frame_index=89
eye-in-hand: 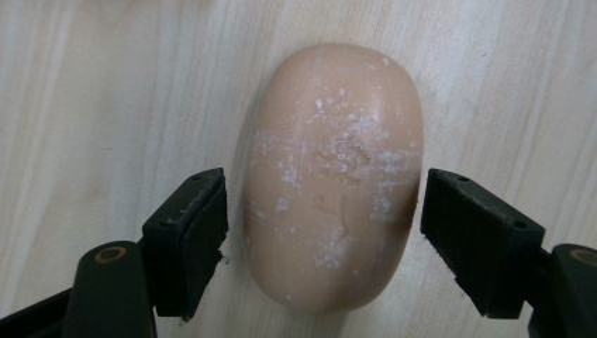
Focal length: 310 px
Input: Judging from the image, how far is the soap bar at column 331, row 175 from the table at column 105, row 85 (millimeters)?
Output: about 96mm
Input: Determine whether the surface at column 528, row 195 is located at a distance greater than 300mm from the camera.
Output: no
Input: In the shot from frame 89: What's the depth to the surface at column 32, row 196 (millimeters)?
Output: about 120mm
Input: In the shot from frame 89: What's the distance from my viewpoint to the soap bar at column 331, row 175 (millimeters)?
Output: about 78mm
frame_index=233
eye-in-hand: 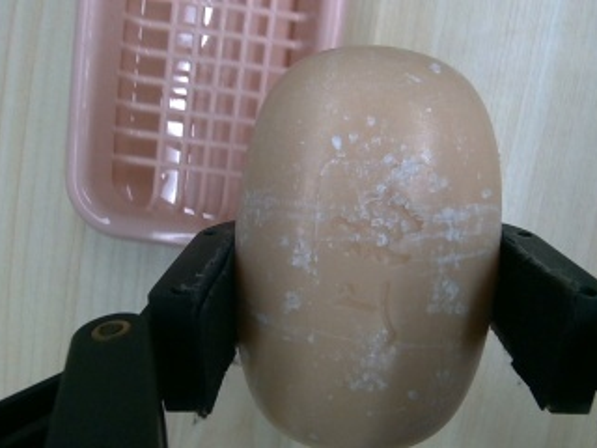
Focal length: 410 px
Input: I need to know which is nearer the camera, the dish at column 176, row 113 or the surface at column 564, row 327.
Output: the surface at column 564, row 327
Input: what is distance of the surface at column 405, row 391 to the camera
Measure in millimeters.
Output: about 76mm
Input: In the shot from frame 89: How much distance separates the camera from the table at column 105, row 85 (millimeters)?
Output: about 116mm
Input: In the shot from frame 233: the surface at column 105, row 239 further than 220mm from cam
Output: no
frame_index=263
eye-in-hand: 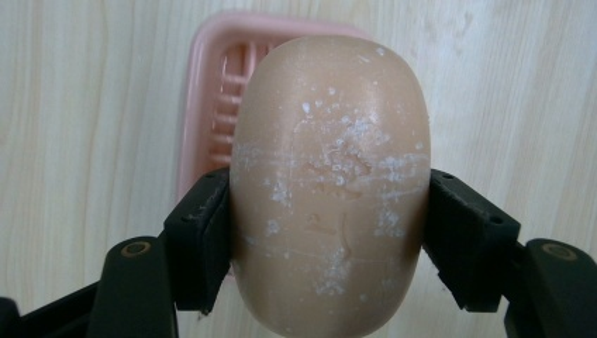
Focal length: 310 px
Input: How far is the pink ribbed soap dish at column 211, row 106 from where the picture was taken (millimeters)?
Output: about 149mm
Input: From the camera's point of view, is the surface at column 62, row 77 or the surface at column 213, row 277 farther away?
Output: the surface at column 62, row 77
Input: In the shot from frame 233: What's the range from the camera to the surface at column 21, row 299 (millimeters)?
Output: about 180mm
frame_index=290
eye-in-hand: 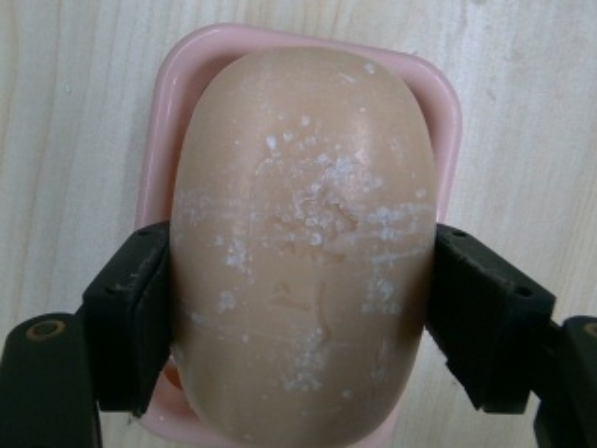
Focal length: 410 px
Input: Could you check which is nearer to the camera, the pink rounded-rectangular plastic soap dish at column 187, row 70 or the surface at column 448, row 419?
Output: the pink rounded-rectangular plastic soap dish at column 187, row 70
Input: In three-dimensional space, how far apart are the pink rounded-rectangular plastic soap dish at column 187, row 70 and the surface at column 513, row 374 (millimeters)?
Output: about 107mm
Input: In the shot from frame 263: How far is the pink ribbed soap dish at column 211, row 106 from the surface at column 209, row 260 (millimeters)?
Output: about 97mm
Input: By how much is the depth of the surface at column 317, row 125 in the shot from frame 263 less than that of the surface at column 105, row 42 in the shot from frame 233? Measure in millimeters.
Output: 72mm
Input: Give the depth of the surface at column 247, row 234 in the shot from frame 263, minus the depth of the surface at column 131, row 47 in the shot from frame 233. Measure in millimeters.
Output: -76mm
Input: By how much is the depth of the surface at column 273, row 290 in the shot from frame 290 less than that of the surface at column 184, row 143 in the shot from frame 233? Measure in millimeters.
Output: 90mm
